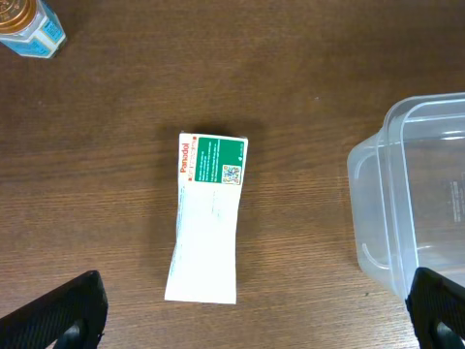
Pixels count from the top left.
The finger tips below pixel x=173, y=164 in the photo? Yes.
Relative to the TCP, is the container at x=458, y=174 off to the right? Yes.
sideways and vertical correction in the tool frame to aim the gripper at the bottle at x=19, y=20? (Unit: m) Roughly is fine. The in-plane displacement from the gripper axis to the bottle at x=19, y=20 amounts to 0.17 m to the left and 0.07 m up.
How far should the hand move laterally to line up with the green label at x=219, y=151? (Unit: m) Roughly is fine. Close to 0.03 m to the left.
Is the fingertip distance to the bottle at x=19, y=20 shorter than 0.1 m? No.
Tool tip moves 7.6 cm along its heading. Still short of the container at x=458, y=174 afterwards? Yes.
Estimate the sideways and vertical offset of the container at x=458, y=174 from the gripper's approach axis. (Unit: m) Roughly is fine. Move the gripper 0.17 m to the right and 0.05 m down.
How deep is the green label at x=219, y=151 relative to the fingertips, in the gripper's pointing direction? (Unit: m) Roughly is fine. 0.15 m.
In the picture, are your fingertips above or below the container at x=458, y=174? The fingertips appear below the container at x=458, y=174 in the picture.
